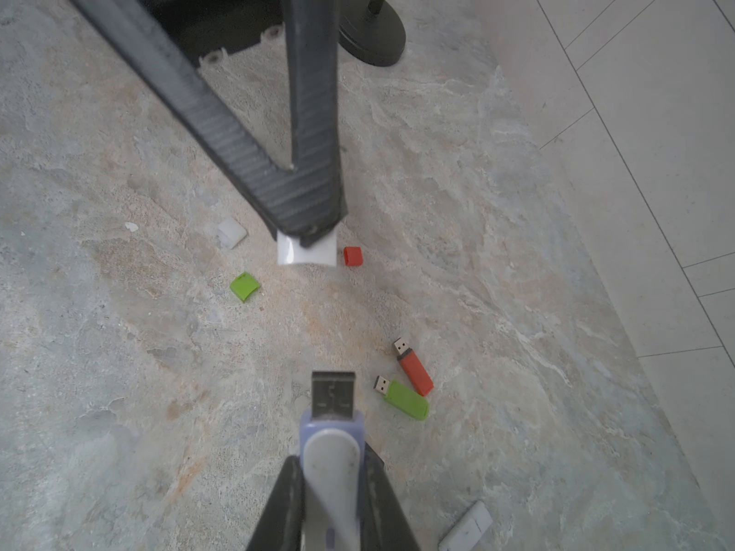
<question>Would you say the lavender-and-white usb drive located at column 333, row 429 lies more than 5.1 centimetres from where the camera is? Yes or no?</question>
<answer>yes</answer>
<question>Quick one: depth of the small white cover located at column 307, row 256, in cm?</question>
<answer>8.1</answer>
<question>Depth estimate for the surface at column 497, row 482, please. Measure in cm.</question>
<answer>30.8</answer>
